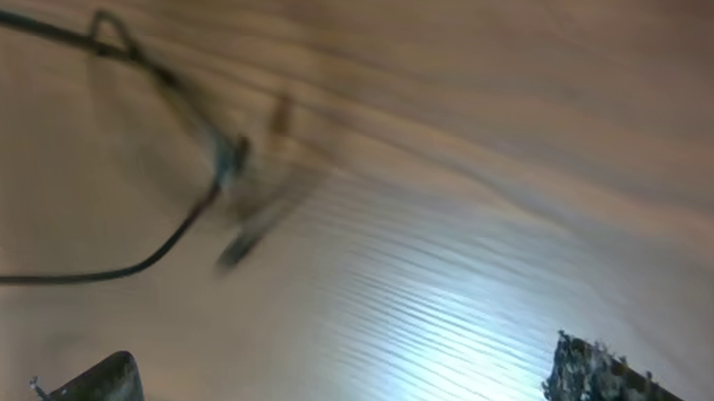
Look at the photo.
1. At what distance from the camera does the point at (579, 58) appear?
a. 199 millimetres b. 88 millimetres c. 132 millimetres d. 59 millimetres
a
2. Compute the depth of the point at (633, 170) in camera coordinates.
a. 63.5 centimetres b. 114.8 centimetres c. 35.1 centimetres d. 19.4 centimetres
d
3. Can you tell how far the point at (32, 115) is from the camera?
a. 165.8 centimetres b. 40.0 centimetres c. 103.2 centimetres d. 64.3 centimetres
b
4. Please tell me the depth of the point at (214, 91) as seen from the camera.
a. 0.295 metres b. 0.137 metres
a
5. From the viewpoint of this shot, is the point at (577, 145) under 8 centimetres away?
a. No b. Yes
a
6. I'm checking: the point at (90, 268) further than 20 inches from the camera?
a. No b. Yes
a
